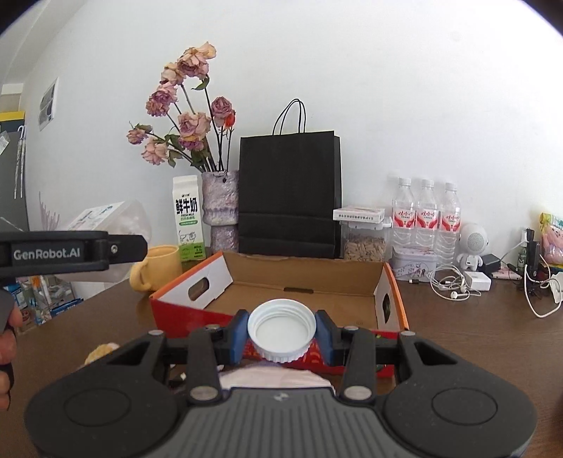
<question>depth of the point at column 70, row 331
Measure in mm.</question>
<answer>335 mm</answer>
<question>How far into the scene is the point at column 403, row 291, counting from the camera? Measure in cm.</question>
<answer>49.0 cm</answer>
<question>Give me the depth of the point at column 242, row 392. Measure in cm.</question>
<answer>5.6 cm</answer>
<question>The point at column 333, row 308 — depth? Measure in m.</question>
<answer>0.440 m</answer>
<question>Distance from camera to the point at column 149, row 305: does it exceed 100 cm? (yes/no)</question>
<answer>no</answer>
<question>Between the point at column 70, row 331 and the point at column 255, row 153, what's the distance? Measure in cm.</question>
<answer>57.2 cm</answer>
